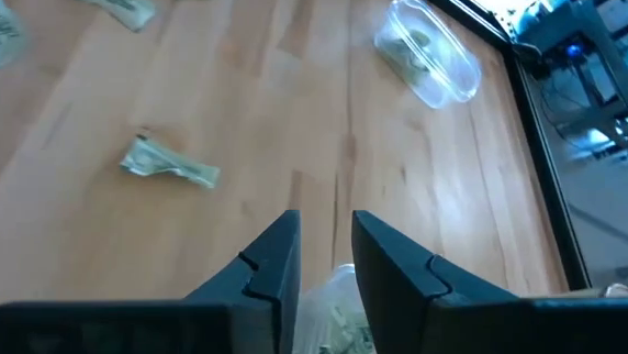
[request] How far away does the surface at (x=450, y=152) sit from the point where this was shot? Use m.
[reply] 0.441
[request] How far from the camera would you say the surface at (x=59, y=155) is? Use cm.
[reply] 20.9
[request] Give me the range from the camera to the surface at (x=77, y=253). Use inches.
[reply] 7.7
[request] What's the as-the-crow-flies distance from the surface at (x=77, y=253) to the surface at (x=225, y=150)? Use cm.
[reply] 12.0
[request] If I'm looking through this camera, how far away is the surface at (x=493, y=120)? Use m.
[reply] 0.539
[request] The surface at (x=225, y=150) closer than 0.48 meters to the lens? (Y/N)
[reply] Y
